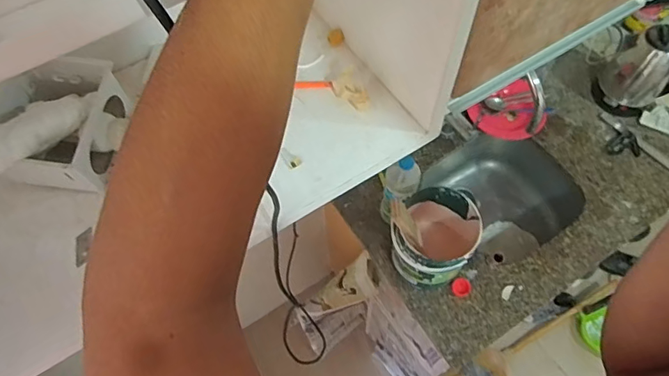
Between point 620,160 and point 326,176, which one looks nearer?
point 326,176

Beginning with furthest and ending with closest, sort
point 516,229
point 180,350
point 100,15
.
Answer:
point 516,229 → point 100,15 → point 180,350

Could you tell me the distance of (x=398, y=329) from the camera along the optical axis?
1.43m

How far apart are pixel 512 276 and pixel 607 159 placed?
45.0cm

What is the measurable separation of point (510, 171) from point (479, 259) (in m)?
0.44

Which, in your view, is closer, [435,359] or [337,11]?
[337,11]

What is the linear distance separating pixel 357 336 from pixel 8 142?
174.3 cm

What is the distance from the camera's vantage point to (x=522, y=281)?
1152mm

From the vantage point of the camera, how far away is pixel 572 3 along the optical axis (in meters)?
0.54

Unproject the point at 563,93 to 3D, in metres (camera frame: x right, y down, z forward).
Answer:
(0.674, -0.278, 1.383)

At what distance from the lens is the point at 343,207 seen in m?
1.25

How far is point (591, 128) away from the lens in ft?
4.44

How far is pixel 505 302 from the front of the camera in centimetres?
112.1

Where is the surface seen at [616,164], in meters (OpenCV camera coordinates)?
(0.767, -0.064, 1.278)

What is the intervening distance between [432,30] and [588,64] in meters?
1.10

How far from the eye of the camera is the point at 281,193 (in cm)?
56.1

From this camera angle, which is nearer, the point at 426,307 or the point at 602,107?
the point at 426,307

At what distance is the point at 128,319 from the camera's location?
201 mm

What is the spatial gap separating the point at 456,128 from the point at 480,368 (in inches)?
43.64

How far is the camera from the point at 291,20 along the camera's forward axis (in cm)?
22.9

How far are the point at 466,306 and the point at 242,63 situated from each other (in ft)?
3.37

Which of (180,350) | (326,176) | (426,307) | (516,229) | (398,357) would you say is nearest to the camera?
(180,350)

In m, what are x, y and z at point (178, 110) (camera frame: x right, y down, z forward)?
(-0.068, -0.033, 0.203)
